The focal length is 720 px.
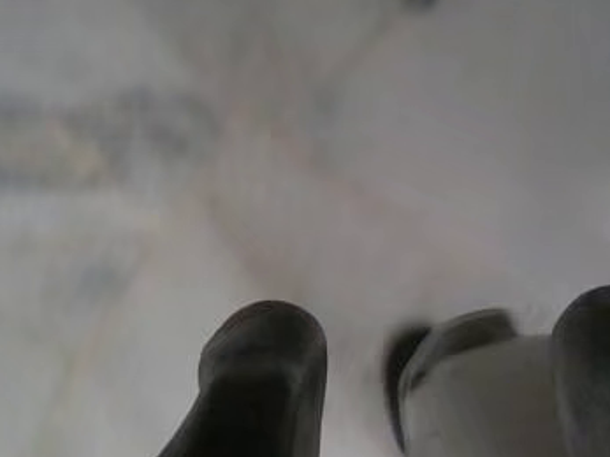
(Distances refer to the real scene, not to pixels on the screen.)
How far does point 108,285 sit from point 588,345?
0.55 m

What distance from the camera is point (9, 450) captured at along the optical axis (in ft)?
1.99

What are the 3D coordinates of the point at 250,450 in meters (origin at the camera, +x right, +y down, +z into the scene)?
(-0.005, 0.021, 0.066)

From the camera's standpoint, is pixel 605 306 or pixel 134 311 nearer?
pixel 605 306

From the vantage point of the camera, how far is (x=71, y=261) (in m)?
0.60

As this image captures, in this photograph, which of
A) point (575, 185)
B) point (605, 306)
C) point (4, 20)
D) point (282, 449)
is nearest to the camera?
point (282, 449)

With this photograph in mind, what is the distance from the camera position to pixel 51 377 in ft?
1.98

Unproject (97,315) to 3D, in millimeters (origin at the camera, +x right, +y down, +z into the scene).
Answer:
(-167, 71, 598)

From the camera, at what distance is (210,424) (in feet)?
0.23

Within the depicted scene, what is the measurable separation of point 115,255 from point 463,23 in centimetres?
33.3

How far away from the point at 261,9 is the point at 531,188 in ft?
0.84

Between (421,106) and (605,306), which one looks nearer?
(605,306)

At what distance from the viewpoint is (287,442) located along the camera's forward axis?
0.07 meters

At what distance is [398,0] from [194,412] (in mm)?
544

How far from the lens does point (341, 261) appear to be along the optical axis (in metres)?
0.58

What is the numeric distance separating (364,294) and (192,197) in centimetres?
15.8

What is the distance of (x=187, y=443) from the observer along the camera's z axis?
0.223 ft

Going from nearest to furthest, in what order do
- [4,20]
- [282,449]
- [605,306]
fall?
[282,449] < [605,306] < [4,20]

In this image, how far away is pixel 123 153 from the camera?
23.53 inches

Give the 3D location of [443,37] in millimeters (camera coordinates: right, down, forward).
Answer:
(110, -150, 570)

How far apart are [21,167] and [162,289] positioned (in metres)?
0.15

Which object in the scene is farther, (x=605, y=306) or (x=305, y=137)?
(x=305, y=137)

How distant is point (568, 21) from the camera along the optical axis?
0.56 metres
